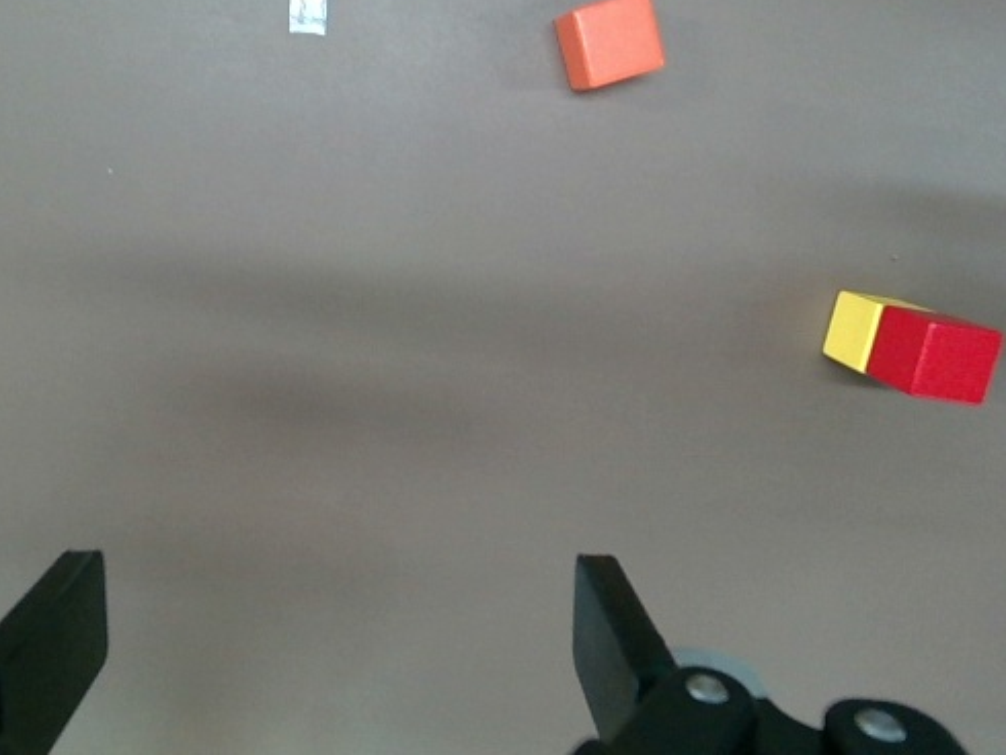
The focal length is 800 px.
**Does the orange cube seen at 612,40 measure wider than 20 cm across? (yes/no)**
no

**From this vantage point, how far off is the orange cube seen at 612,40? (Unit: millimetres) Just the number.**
496

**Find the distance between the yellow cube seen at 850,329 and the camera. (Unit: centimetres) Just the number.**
55.7

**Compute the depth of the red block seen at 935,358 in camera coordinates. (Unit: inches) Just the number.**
19.1

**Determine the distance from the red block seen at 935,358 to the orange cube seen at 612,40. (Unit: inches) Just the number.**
11.0

